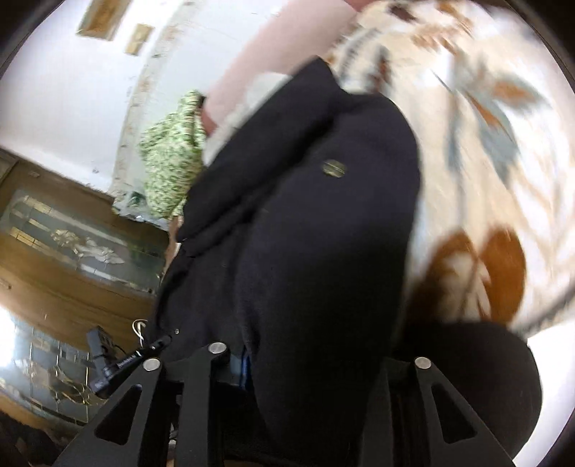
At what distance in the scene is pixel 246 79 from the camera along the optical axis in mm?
548

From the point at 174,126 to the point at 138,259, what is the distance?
88.7 cm

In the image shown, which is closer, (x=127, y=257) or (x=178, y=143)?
(x=178, y=143)

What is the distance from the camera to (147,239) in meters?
1.240

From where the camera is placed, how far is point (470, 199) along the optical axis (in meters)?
0.102

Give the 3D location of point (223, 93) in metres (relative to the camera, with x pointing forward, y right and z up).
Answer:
(0.607, -0.208, 0.527)

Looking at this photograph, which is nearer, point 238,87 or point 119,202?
point 238,87

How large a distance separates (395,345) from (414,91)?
0.240 m

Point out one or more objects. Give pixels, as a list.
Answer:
- wooden glass-fronted cabinet (72, 244)

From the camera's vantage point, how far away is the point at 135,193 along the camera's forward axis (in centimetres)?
109.9

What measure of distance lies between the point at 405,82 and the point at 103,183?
168.3cm

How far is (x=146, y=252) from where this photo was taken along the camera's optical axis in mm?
1221

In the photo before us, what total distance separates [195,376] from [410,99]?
27.4cm

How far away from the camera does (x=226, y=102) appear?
0.617 m

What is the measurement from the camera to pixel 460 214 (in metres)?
0.110

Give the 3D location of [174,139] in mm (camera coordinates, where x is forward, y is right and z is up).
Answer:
(664, -399, 389)

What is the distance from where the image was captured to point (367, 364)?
0.072 meters

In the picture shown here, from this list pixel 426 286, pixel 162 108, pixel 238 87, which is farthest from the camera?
pixel 162 108
